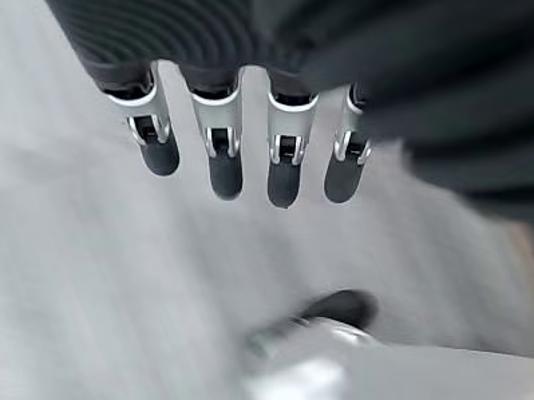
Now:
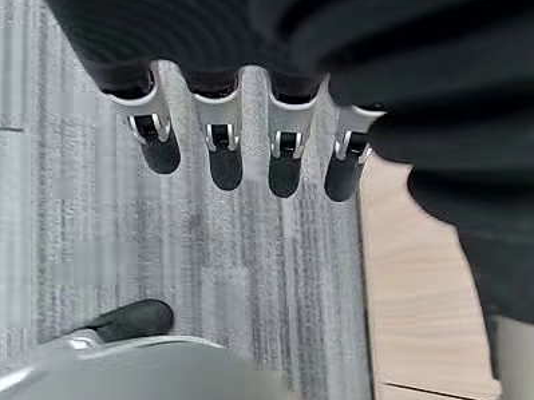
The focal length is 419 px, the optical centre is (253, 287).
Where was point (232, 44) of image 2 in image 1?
on the gripper
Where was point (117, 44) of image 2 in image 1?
on the gripper
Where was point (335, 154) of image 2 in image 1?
on the gripper
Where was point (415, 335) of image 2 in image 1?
out of view
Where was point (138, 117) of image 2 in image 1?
on the gripper
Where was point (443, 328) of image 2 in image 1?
out of view
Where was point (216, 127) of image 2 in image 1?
on the gripper
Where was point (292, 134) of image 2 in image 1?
on the gripper
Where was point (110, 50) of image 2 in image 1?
on the gripper
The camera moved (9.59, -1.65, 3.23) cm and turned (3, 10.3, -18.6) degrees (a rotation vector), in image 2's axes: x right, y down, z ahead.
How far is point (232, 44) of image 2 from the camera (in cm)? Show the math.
Match in image 1: it moves with the camera, so can't triangulate
Estimated depth ≈ 7.5 cm
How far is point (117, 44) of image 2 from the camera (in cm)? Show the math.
Match in image 1: it moves with the camera, so can't triangulate
Estimated depth ≈ 8.2 cm
